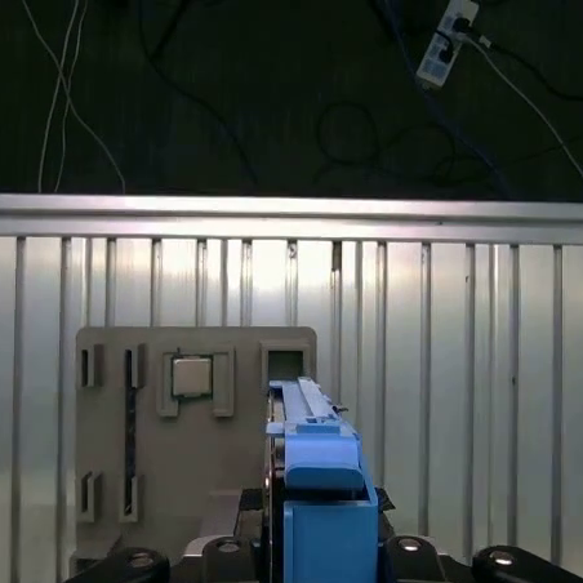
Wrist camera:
Please compare the plate and the disk and say which is nearer to the camera. -> the disk
depth of the slatted aluminium table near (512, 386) -> roughly 46.0 centimeters
Can I get the width of the processor chip? -> roughly 3.3 centimeters
Now find how far the plate near (112, 424) is from the processor chip near (190, 375). -> roughly 8.1 centimeters
